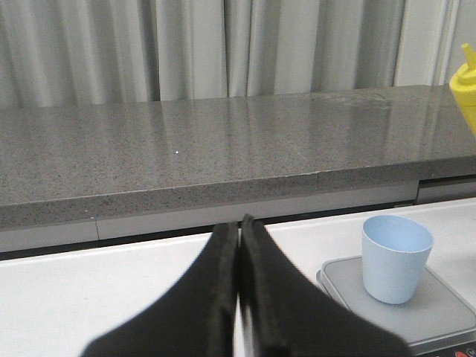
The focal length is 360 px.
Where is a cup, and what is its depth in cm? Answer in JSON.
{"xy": [385, 277], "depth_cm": 41.9}
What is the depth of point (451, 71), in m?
1.316
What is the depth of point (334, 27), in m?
1.225
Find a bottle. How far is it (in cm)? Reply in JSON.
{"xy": [463, 81], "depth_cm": 40.0}
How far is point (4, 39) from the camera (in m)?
1.021
